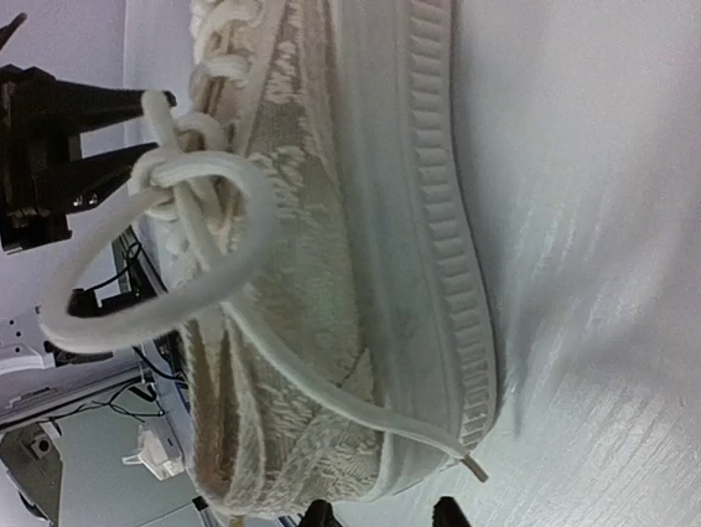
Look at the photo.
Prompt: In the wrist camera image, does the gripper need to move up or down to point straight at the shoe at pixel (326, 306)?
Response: Up.

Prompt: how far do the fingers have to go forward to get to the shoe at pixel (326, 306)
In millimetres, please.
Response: Roughly 21 mm.

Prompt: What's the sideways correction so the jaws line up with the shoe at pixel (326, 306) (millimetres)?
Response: 15 mm to the left.

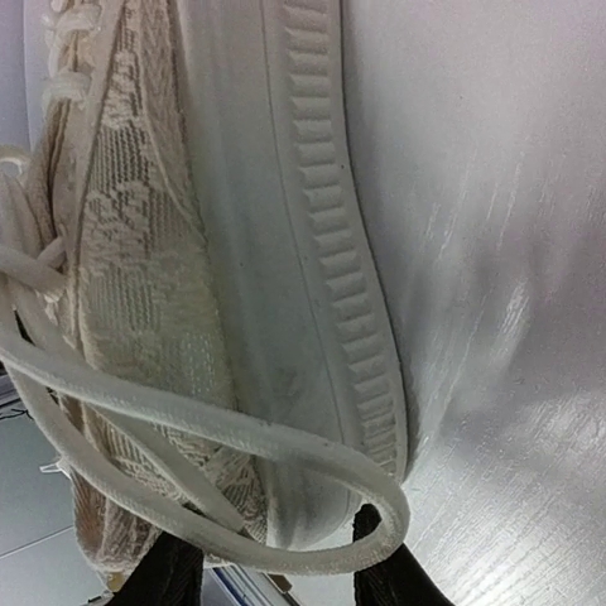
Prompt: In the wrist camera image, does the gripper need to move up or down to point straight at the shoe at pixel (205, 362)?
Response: Up.

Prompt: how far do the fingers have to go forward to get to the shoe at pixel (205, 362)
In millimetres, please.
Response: Roughly 6 mm.

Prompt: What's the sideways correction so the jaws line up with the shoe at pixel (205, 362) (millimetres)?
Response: 16 mm to the left.

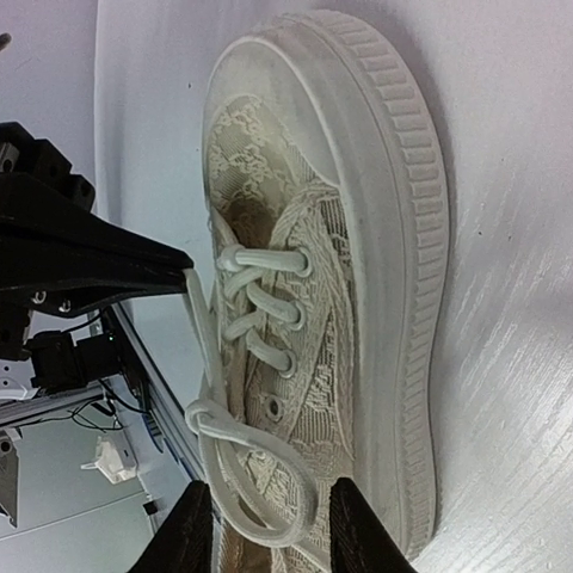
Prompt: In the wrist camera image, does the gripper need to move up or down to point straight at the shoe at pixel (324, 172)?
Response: Up.

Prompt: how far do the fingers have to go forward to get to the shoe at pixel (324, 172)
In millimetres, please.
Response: Roughly 48 mm.

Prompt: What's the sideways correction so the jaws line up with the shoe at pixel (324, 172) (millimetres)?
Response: 12 mm to the right.

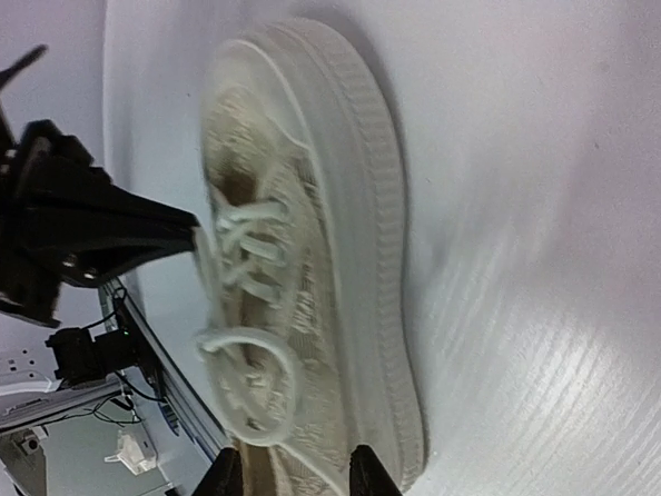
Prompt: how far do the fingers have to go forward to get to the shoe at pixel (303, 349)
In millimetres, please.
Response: Roughly 46 mm.

